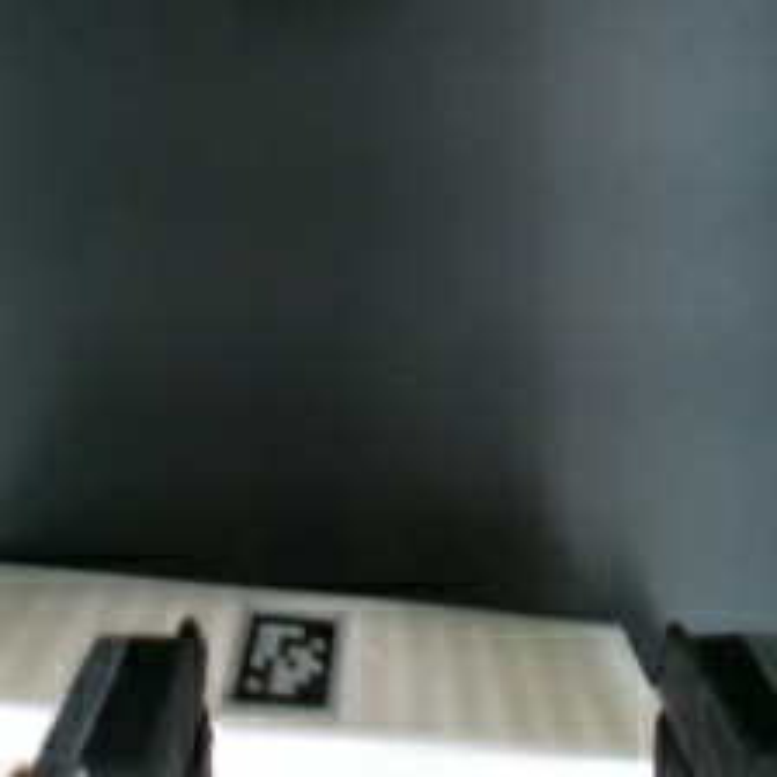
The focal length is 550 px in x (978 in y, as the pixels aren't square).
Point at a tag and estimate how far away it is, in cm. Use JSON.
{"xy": [296, 653], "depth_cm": 12.2}
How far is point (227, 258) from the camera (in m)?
0.126
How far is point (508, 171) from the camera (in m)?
0.125
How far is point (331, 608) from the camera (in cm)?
13.3
